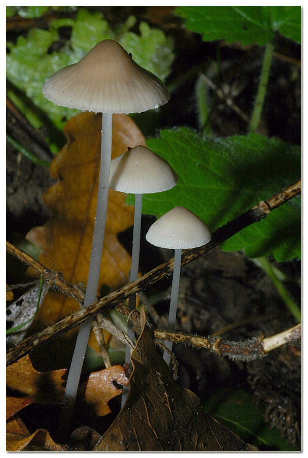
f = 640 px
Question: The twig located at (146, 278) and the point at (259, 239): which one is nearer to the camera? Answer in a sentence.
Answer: Of the twig located at (146, 278) and the point at (259, 239), the shallower in depth is the twig located at (146, 278).

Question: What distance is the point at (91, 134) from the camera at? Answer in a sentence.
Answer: The depth at the point at (91, 134) is 22 cm.

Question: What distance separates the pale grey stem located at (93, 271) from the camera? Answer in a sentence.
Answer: Seen from the camera, the pale grey stem located at (93, 271) lies at a depth of 16 cm.

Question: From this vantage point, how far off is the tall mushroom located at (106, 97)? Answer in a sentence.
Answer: The photo places the tall mushroom located at (106, 97) at a depth of 14 cm.

